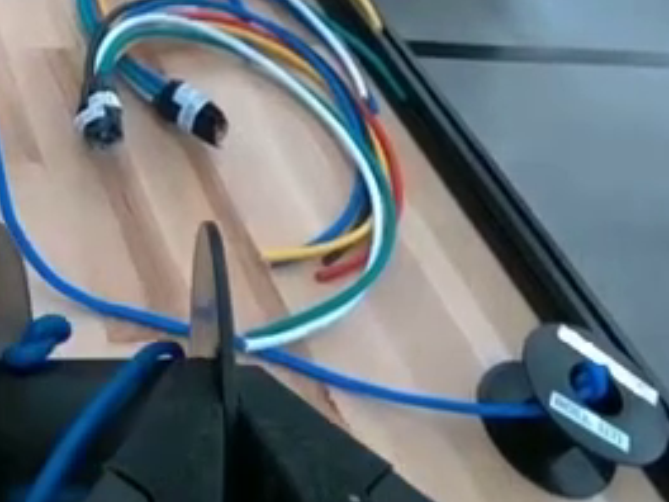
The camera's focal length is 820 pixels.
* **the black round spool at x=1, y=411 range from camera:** 113 millimetres
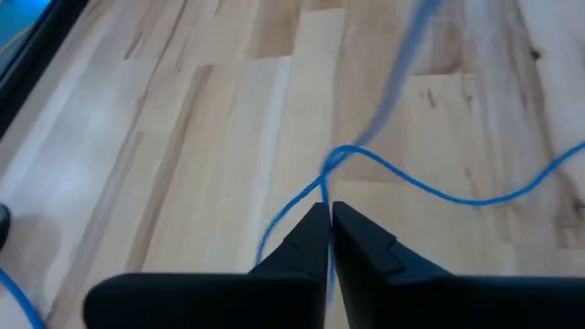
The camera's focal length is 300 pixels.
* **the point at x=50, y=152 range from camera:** 253 millimetres
